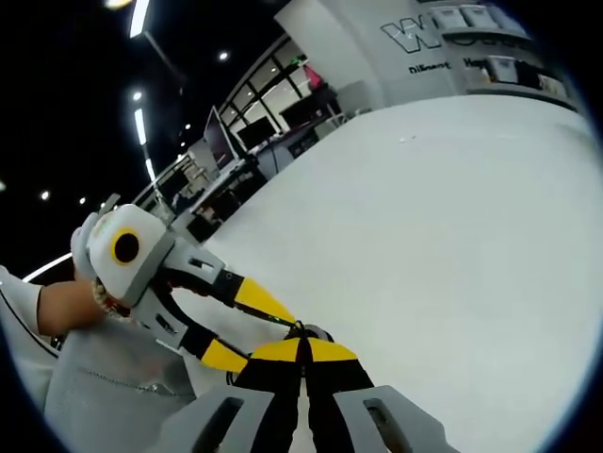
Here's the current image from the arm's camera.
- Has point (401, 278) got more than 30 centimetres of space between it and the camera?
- No.
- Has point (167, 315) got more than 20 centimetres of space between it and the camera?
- No.
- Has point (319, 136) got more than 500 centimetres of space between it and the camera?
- No.
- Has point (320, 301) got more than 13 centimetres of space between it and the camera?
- Yes.
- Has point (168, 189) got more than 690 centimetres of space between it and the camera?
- No.
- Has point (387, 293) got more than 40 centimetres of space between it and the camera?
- No.
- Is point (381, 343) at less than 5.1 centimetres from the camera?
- No.
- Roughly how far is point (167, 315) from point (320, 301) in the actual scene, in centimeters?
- 13.7 centimetres or so.
